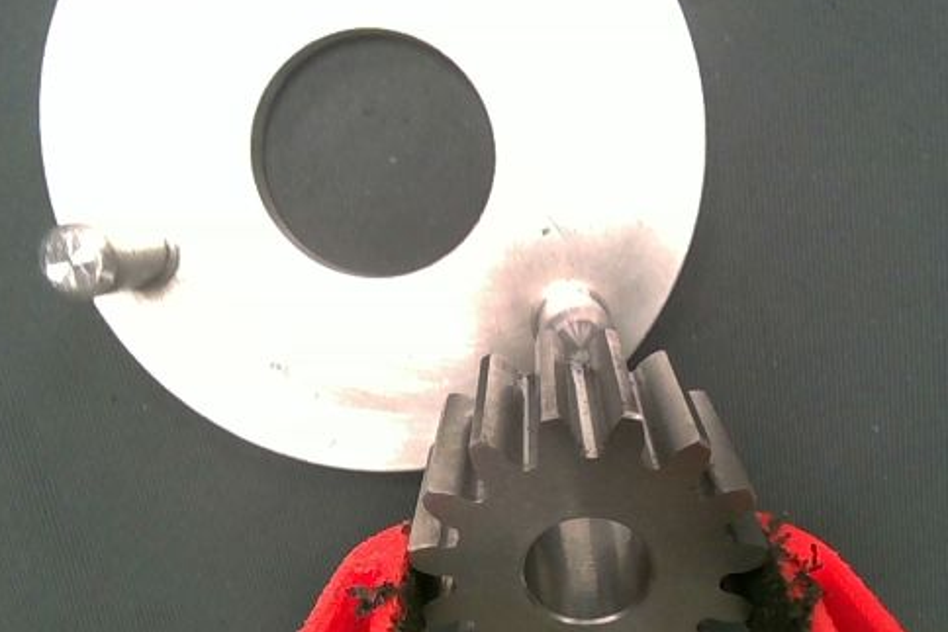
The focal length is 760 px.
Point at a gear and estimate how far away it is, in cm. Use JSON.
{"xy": [578, 574], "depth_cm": 9.4}
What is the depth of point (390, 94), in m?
0.157
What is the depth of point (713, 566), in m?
0.086
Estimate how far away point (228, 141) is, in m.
0.156
